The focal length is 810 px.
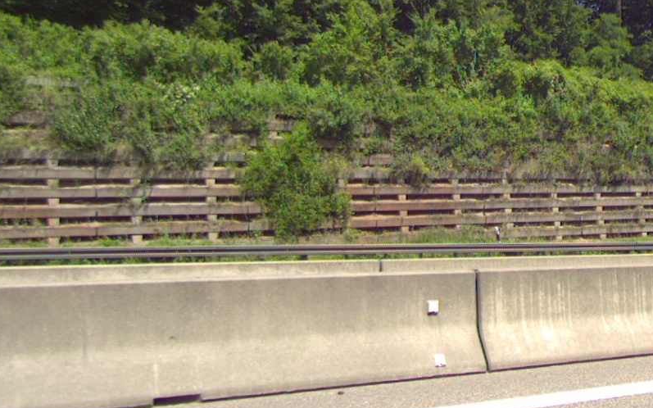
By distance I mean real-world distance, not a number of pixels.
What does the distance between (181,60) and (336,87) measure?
564 cm

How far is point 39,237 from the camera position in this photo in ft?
78.5

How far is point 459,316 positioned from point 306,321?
4.23 feet

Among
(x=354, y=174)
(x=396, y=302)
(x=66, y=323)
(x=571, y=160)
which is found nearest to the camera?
(x=66, y=323)

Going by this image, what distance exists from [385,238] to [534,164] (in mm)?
10334

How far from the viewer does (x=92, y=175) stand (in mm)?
28442

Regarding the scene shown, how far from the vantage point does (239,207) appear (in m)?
29.9

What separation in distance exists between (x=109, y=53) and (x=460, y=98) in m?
13.2

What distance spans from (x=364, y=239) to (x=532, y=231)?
317 inches

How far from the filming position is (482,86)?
112 ft

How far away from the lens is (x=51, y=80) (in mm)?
28503

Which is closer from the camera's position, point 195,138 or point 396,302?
point 396,302

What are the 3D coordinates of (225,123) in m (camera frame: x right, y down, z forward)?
(-3.48, -2.80, 30.42)

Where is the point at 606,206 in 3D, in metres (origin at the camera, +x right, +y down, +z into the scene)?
(12.46, 0.11, 34.59)

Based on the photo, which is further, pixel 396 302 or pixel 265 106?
pixel 265 106

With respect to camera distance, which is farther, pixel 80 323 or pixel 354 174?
pixel 354 174

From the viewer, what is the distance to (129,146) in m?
28.6

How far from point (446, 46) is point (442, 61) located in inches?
30.5

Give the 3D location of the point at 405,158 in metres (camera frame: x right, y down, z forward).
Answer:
(3.13, -1.70, 31.49)

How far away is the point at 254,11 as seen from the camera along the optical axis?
47.1 m

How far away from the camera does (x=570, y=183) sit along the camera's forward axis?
3422cm

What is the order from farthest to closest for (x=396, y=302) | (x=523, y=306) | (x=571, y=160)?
(x=571, y=160) → (x=523, y=306) → (x=396, y=302)

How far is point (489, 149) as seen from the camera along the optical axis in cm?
3308
